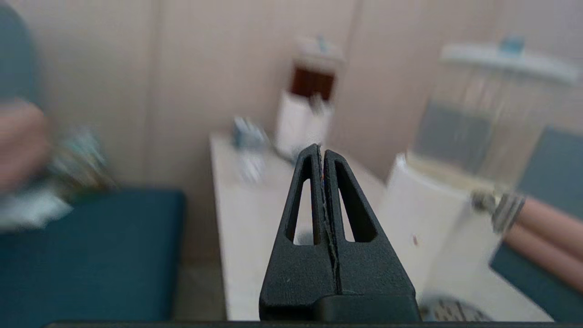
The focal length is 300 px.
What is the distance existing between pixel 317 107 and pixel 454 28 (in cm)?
90.7

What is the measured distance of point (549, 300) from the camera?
1175mm

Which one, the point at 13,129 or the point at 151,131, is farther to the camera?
the point at 151,131

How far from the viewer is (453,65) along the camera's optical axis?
479 mm

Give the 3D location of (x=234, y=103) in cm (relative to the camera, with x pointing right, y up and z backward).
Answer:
(-24.8, 28.2, -134.2)

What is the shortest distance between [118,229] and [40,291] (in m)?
0.309

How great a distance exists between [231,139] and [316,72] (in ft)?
1.625

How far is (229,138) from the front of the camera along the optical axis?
4.548 ft

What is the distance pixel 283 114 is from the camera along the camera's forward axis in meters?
1.268

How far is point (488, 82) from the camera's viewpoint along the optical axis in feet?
1.419

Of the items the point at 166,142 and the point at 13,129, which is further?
the point at 166,142

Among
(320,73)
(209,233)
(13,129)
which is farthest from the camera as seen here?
(209,233)

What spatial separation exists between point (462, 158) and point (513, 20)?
1476mm

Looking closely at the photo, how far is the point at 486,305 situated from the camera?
605 mm

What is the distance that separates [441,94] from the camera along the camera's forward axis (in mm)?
496

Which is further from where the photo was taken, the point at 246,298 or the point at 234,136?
the point at 234,136

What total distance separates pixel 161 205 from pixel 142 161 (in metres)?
0.237

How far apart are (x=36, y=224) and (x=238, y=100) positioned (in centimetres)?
85.0

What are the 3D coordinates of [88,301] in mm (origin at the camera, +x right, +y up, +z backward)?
(-505, -340, -741)

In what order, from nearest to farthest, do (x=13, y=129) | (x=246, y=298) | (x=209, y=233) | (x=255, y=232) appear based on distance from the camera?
(x=246, y=298) → (x=255, y=232) → (x=13, y=129) → (x=209, y=233)

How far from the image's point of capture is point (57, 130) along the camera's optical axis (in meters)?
1.177

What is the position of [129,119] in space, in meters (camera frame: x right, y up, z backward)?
(-0.676, 0.196, -1.249)

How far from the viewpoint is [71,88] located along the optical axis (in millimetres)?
1150
